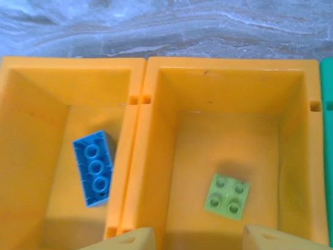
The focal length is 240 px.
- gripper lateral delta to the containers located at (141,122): left by 1.5 inches
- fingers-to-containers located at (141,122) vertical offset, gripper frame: up by 0.7 inches
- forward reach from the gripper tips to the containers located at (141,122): 3.3 inches
